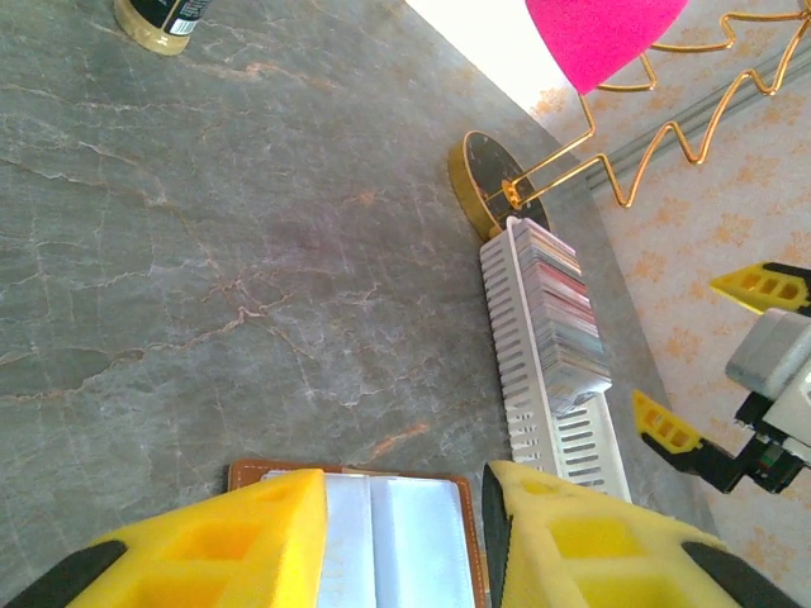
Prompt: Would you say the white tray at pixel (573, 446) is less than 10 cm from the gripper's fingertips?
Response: nope

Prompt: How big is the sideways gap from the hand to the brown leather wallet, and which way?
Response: left by 6.7 cm

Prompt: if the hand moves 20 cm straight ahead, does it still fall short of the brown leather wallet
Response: nope

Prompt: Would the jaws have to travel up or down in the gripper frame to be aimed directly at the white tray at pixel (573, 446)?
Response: down

